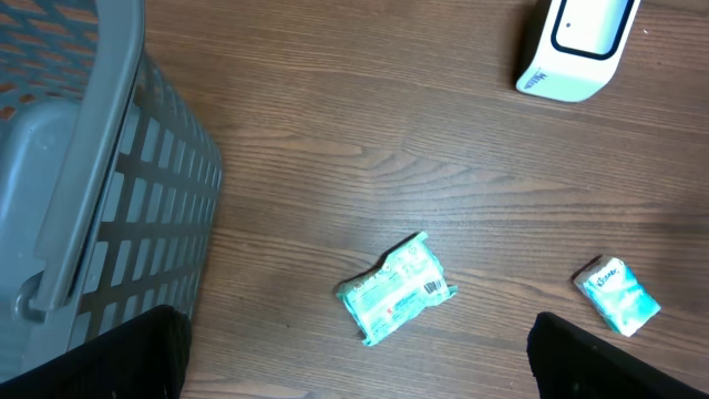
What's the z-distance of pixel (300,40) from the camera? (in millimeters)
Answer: Roughly 438 millimeters
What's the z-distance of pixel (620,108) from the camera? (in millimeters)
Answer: Roughly 445 millimeters
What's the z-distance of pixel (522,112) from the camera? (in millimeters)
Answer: Roughly 440 millimeters
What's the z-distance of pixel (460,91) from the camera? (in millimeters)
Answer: Roughly 439 millimeters
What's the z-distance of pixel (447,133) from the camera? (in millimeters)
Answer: Roughly 434 millimeters
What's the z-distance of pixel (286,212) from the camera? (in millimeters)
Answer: Roughly 417 millimeters
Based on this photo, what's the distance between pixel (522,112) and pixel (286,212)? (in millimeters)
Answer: Roughly 310 millimeters
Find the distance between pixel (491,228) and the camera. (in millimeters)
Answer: Roughly 425 millimeters
